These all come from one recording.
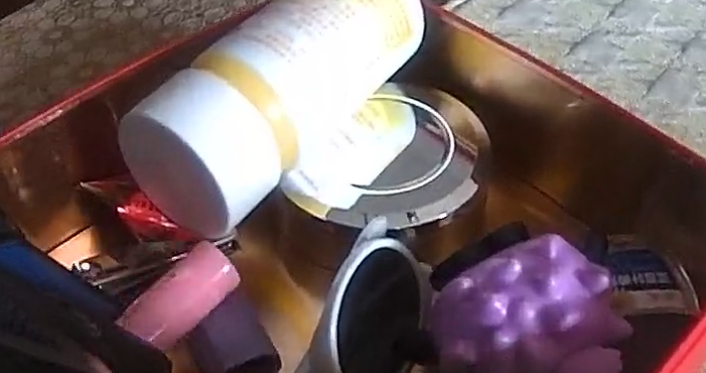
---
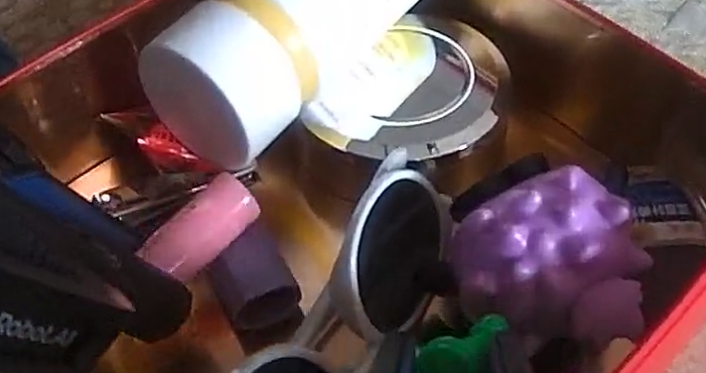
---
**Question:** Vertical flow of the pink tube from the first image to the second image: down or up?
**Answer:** up

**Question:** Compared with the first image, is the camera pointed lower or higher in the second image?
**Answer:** lower

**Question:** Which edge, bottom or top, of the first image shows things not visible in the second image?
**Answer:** top

